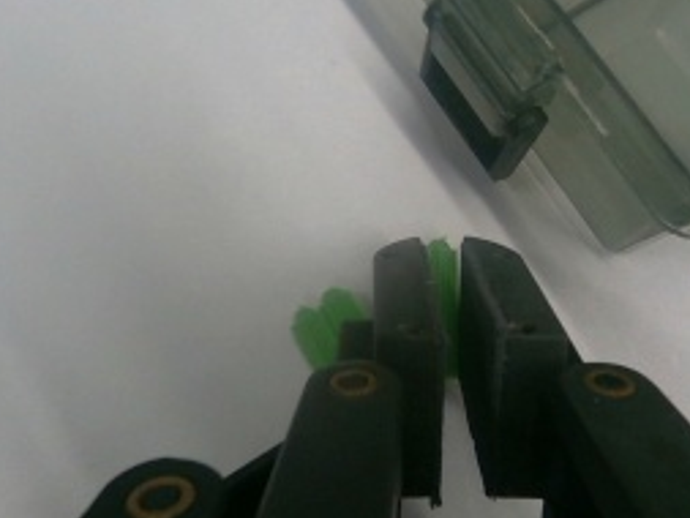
box latch (x, y): (486, 85)
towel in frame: No.
